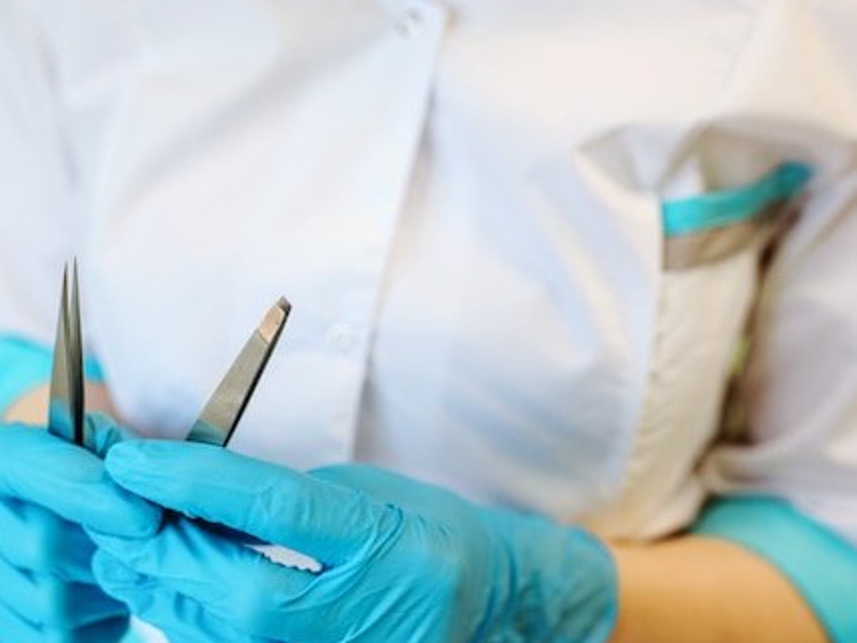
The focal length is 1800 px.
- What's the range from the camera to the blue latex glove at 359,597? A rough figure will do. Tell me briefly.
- About 584mm from the camera.
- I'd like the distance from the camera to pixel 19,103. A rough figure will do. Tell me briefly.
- The camera is 764mm from pixel 19,103.
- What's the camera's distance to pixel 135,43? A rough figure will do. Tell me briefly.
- Depth: 709mm.
